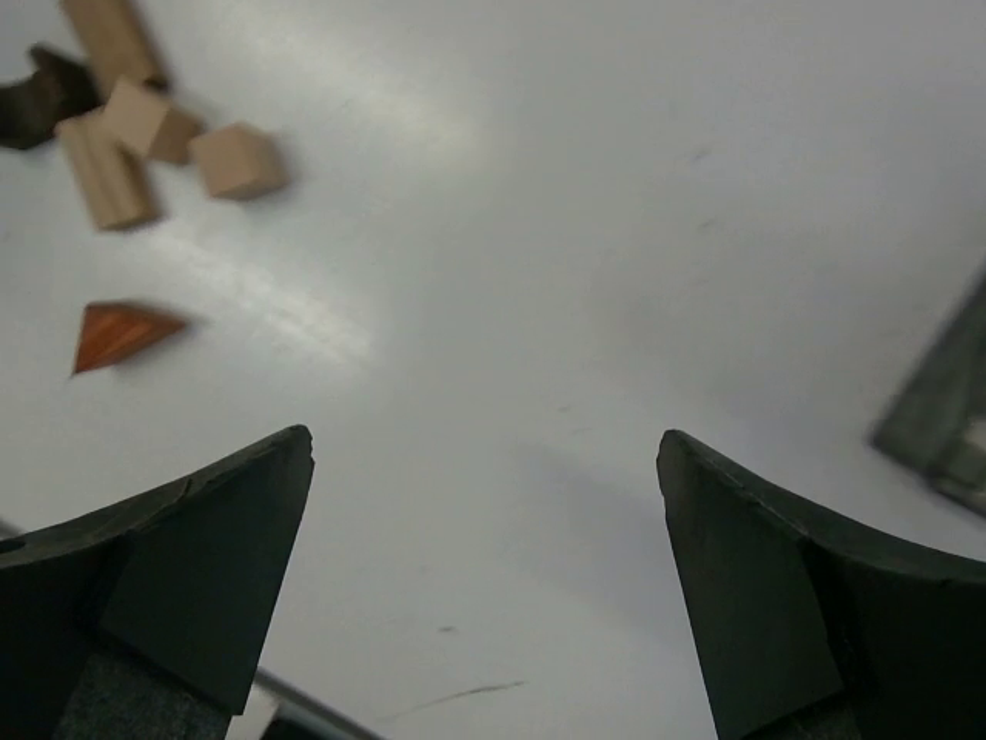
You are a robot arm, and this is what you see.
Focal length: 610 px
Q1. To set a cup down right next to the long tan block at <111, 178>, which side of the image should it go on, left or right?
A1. Left

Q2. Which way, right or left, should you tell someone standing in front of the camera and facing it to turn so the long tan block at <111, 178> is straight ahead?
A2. Right

